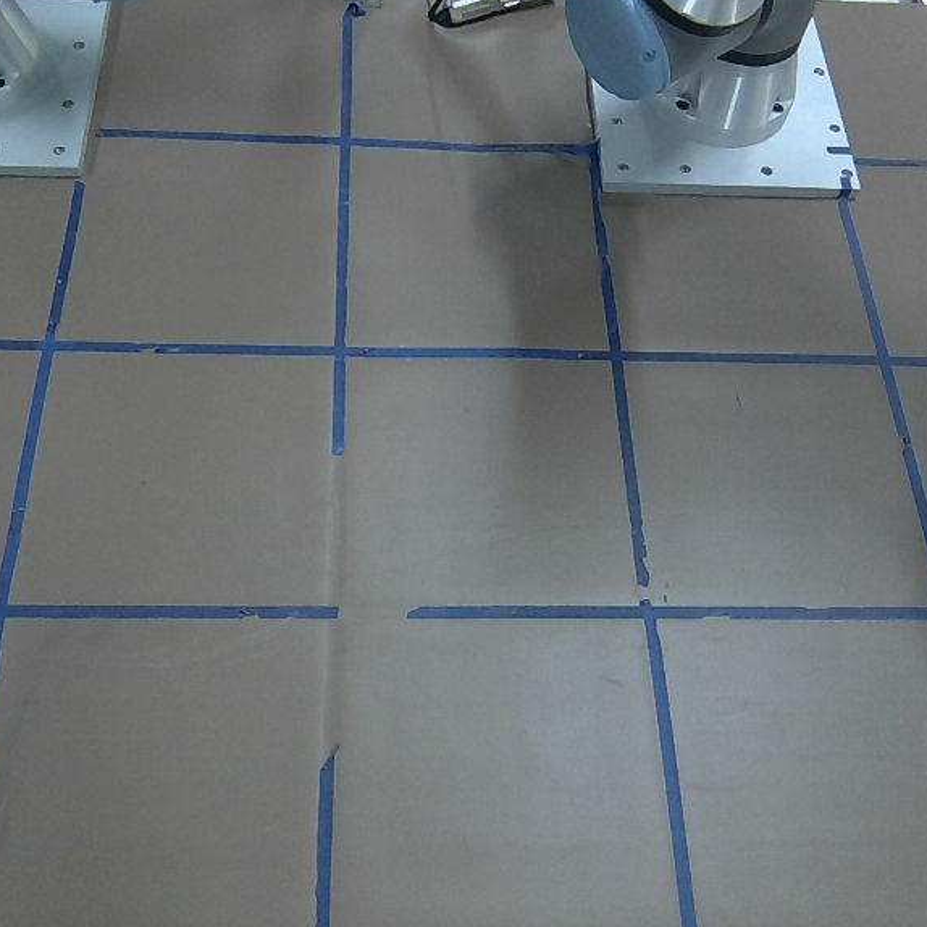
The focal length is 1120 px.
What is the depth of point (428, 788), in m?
0.793
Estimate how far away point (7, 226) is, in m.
1.024
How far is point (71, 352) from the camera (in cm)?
95.2
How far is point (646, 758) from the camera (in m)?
0.807
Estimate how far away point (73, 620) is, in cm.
83.7
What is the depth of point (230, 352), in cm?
96.0
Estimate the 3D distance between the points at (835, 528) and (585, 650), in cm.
23.6
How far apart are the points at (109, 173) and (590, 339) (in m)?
0.472
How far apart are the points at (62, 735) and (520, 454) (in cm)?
41.3
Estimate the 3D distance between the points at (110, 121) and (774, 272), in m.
0.647
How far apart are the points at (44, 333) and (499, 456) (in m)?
0.403
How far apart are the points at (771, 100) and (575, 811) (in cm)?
69.2
